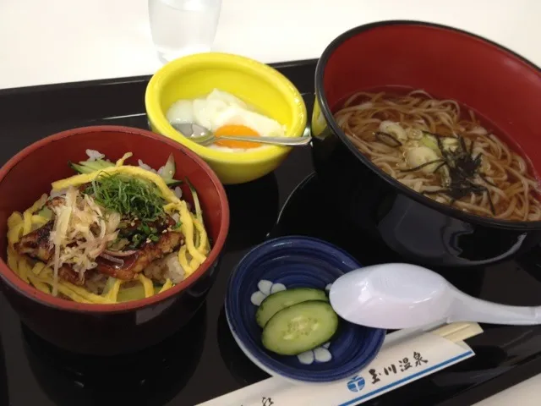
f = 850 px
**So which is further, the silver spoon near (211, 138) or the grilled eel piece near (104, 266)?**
The silver spoon

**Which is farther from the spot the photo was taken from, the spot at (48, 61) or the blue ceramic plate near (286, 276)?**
The spot at (48, 61)

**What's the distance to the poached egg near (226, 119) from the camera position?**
57.9 centimeters

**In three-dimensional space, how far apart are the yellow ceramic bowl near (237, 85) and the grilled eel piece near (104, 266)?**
19.1 centimeters

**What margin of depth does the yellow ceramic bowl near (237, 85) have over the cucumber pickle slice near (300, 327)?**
12.3 centimeters

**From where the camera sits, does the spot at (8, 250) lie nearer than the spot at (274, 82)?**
Yes

